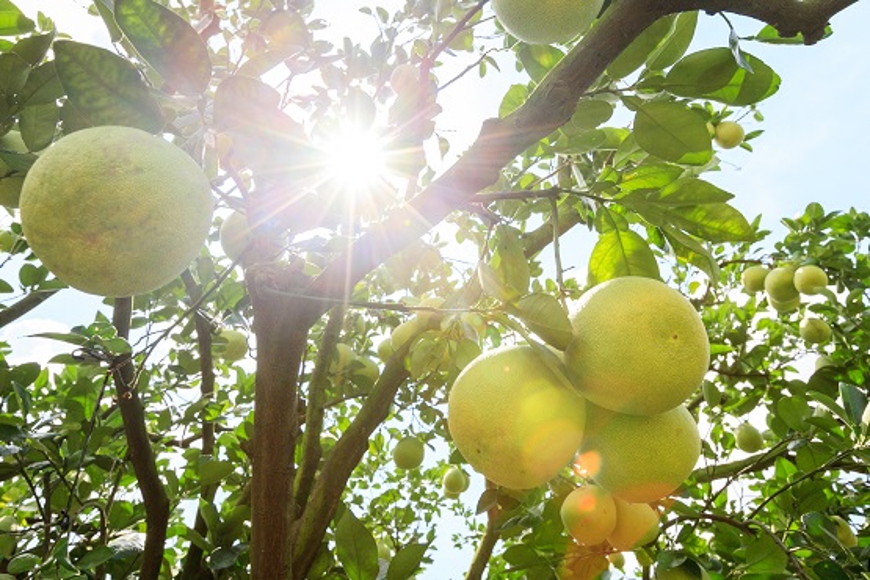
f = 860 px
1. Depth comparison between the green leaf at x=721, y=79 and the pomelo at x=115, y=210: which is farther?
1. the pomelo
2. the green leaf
2. the green leaf
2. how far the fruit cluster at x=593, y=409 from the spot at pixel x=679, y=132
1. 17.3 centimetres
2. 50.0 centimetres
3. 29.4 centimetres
3. 29.4 centimetres
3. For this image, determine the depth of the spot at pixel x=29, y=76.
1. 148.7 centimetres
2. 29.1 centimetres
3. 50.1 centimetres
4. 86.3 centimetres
4. 86.3 centimetres
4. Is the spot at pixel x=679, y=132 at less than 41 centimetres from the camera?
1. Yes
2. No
2. No
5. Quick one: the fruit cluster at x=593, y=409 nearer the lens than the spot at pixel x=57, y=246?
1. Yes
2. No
2. No
